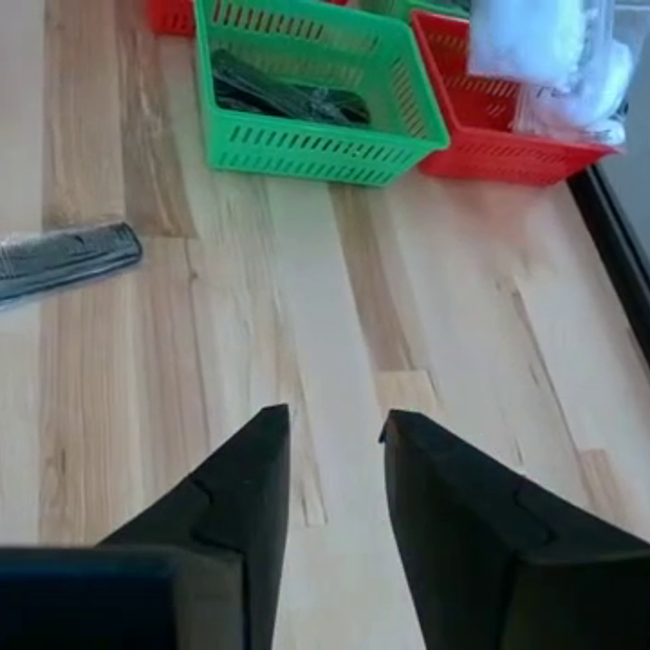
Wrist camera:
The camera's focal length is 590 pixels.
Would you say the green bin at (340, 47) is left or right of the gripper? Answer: right
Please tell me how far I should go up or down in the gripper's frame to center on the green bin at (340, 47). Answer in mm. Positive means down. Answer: -95
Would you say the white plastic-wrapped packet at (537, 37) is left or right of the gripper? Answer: right
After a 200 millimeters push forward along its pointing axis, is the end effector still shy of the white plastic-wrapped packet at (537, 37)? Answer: Yes.
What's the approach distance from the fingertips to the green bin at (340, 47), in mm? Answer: 351
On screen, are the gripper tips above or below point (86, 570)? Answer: Above.
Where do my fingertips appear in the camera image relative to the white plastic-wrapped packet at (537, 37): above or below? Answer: Below.
